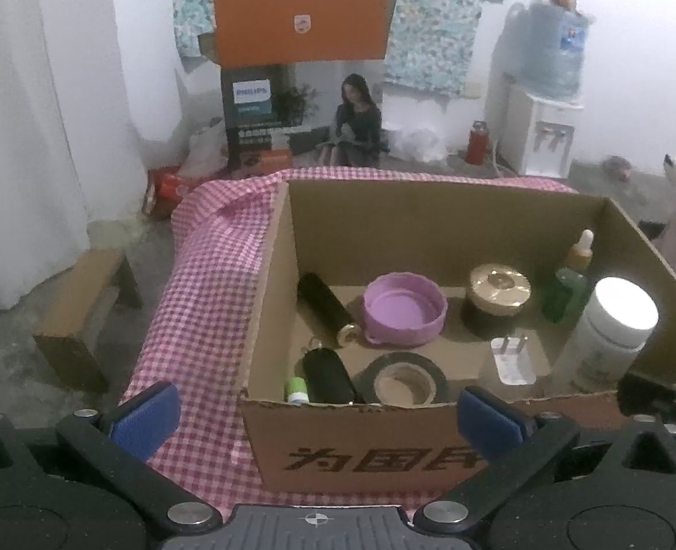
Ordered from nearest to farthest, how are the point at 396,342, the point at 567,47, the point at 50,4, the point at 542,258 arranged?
the point at 396,342 → the point at 542,258 → the point at 50,4 → the point at 567,47

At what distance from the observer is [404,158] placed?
5.630 feet

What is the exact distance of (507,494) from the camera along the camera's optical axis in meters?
0.063

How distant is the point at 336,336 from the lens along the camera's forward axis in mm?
341

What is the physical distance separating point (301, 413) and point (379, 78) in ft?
3.480

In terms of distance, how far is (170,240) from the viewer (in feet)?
4.104

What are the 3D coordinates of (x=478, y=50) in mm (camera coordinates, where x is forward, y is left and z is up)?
(1571, -592, 934)

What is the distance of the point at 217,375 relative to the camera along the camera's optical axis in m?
0.324

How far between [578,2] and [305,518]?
81.02 inches

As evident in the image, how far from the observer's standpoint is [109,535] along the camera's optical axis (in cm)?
4.8

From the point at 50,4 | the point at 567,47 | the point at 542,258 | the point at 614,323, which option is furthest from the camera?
the point at 567,47

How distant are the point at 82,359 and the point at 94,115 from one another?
0.816m

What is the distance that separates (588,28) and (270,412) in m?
1.831

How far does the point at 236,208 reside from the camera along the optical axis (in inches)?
19.72

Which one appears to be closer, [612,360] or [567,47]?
[612,360]

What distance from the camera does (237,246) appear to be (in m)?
0.442

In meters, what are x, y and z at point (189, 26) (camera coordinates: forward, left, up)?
(1.449, 0.576, 0.993)

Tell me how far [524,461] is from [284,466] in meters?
0.177

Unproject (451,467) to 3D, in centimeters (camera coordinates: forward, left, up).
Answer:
(22.4, -6.5, -10.8)

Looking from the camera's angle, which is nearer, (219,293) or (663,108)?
(219,293)

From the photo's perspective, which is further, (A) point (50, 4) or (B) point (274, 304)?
(A) point (50, 4)

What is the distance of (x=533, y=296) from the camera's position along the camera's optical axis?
0.398 m

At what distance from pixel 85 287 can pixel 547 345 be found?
881mm
